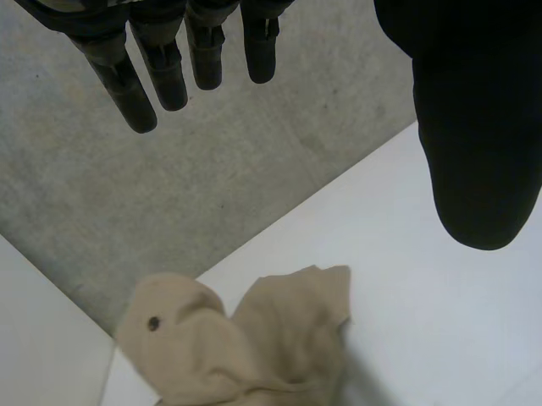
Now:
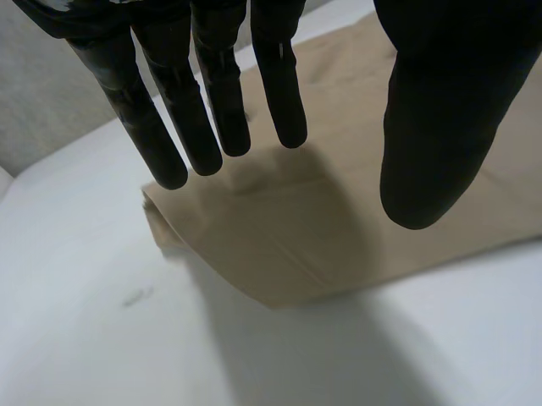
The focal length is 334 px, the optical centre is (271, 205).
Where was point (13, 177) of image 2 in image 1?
[113, 338]
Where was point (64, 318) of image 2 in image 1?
out of view
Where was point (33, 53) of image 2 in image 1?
[138, 228]
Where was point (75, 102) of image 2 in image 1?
[171, 263]
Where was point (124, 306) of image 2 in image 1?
out of view
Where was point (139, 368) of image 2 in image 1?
out of view
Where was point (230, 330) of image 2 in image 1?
out of view
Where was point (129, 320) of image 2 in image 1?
out of view
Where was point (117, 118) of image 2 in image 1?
[208, 273]
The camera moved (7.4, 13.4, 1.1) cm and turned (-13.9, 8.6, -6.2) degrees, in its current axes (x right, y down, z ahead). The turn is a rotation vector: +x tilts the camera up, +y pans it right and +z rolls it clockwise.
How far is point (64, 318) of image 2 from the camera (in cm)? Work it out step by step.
Match in image 1: out of view, so can't triangulate
Depth ≈ 26.6 cm
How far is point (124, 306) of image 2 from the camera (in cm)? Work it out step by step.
Match in image 1: out of view, so can't triangulate
Depth ≈ 24.9 cm
